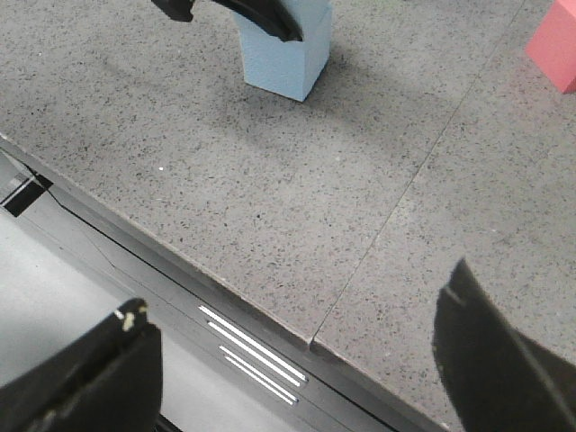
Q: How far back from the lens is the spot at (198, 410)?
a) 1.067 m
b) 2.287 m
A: a
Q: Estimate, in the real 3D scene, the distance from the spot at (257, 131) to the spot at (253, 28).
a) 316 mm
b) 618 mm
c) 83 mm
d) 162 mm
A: c
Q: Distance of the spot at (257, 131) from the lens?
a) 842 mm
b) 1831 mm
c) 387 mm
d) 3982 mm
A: c
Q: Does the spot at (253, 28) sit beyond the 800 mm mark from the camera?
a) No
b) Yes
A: a
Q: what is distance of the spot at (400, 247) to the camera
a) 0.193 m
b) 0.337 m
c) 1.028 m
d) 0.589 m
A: b
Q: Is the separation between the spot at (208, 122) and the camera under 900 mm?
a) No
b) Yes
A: b
